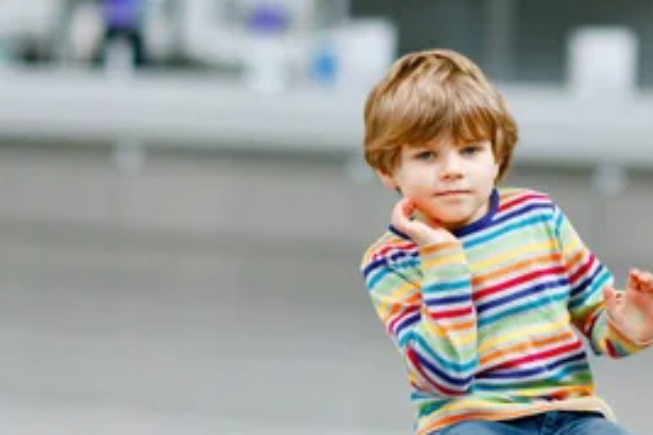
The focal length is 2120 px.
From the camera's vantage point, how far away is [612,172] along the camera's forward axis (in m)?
12.6

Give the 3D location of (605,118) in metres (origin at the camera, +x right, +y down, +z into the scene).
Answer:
(1.65, -0.59, 12.55)

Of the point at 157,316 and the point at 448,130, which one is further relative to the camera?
the point at 157,316

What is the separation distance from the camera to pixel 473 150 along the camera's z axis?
128 inches

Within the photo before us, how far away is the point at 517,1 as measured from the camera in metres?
14.6

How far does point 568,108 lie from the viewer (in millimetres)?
12581

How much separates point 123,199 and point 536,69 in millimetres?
3008

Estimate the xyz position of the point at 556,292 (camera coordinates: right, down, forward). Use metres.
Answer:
(0.36, 0.12, 3.27)

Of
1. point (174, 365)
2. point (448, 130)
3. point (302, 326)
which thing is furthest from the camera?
point (302, 326)

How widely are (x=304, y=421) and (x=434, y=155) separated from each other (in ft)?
12.5

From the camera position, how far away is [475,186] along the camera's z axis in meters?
3.24

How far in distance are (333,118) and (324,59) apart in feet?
1.63

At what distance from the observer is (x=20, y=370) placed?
26.5 feet

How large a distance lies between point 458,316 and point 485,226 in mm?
218

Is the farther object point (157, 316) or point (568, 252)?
point (157, 316)

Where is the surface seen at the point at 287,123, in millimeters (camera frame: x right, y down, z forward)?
(-240, -580, 13146)

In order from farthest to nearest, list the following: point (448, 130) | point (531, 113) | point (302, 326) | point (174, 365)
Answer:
point (531, 113), point (302, 326), point (174, 365), point (448, 130)

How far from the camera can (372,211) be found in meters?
13.2

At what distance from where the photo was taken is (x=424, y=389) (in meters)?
3.28

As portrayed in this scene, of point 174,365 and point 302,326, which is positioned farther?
point 302,326

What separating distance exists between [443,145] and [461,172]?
49 millimetres

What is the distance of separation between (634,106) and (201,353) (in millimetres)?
4403

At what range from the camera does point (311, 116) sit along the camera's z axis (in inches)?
515
